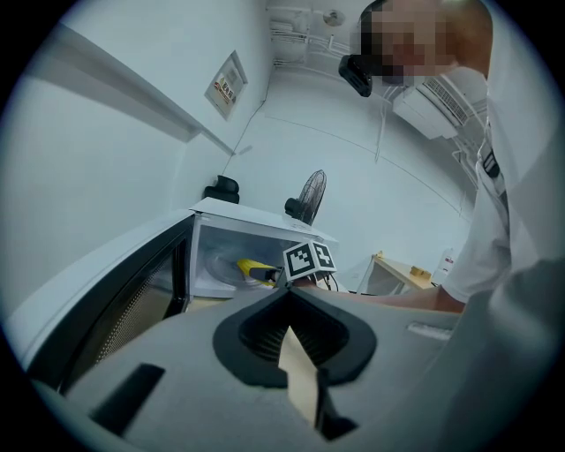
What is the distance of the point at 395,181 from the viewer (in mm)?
1575

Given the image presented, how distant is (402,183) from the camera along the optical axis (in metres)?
1.571

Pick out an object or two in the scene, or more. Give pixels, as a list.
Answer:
- fan [309,190]
- open door [131,291]

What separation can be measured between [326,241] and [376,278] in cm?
203.6

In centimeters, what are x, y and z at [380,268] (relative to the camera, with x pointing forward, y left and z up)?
(171.8, -143.6, -68.6)

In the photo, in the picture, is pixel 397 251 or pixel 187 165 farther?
pixel 397 251

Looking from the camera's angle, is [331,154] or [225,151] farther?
[331,154]

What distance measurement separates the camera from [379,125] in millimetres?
1449

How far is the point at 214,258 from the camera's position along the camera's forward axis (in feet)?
1.502

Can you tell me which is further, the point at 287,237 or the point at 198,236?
the point at 287,237

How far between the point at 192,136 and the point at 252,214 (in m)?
1.114

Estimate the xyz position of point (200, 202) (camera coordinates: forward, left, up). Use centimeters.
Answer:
(34.3, 24.5, 6.1)

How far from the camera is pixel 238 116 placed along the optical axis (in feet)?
4.017

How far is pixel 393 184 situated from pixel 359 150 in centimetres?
70.3

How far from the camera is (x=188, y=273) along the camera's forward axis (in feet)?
0.840

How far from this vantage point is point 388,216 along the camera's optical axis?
1.657 meters

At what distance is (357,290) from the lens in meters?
1.824

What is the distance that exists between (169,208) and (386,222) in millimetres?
2592
